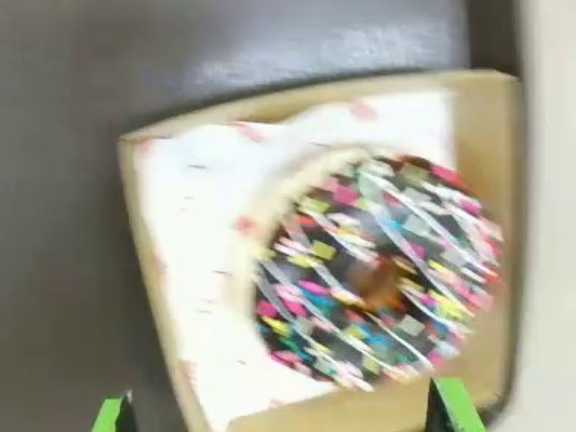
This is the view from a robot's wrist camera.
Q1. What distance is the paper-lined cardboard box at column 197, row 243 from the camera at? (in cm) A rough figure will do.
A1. 18 centimetres

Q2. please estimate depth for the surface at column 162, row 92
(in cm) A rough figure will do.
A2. 19 centimetres

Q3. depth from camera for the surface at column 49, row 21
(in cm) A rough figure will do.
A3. 18 centimetres

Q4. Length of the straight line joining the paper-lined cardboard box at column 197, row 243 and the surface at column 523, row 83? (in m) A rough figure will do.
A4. 0.14 metres

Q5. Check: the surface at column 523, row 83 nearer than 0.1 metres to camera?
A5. No

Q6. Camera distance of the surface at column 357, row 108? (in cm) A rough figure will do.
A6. 18 centimetres

